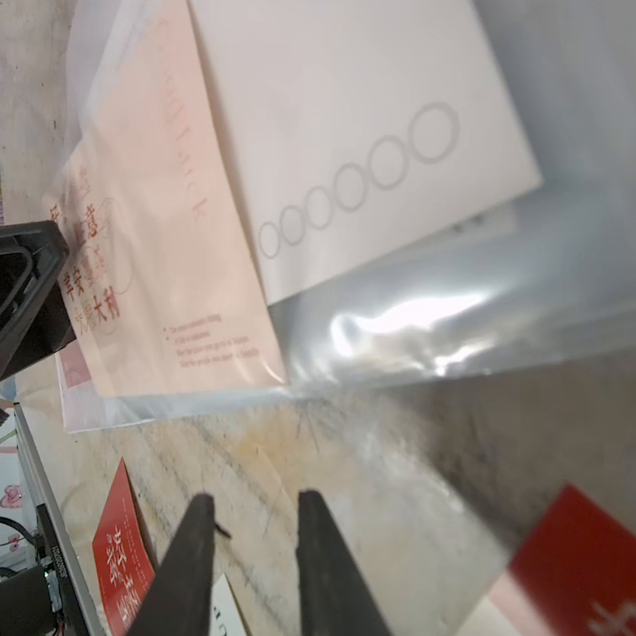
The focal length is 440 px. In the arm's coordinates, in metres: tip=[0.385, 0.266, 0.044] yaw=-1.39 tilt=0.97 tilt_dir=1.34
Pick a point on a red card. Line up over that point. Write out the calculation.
Red card: at (616, 619)
Spot straight below the gripper: (352, 475)
Error right in the image ≈ 0.053 m
Error up in the image ≈ 0.002 m
Image right, in the arm's axes = (cos(yaw), sin(yaw)) = (cos(-1.39), sin(-1.39)) = (0.180, -0.984)
Image up, in the arm's axes = (-sin(yaw), cos(yaw)) = (0.984, 0.180)
Move = error right × image right + error up × image up = 0.053 × (0.180, -0.984) + 0.002 × (0.984, 0.180) = (0.012, -0.052) m
Goal = tip + move = (0.385, 0.266) + (0.012, -0.052) = (0.397, 0.214) m
Length of the move = √(0.012² + (-0.052)²) = 0.053 m
Lined up to begin with (within 0.02 m)? 0.053 ≥ 0.02, so no
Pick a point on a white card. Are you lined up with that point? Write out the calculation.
White card: at (371, 130)
Spot straight below the gripper: (352, 475)
Error right in the image ≈ 0.018 m
Error up in the image ≈ 0.076 m
Image right, in the arm's axes = (cos(yaw), sin(yaw)) = (cos(-1.39), sin(-1.39)) = (0.180, -0.984)
Image up, in the arm's axes = (-sin(yaw), cos(yaw)) = (0.984, 0.180)
Move = error right × image right + error up × image up = 0.018 × (0.180, -0.984) + 0.076 × (0.984, 0.180) = (0.078, -0.004) m
Goal = tip + move = (0.385, 0.266) + (0.078, -0.004) = (0.463, 0.262) m
Length of the move = √(0.078² + (-0.004)²) = 0.078 m
Lined up (within 0.02 m)? 0.078 ≥ 0.02, so no
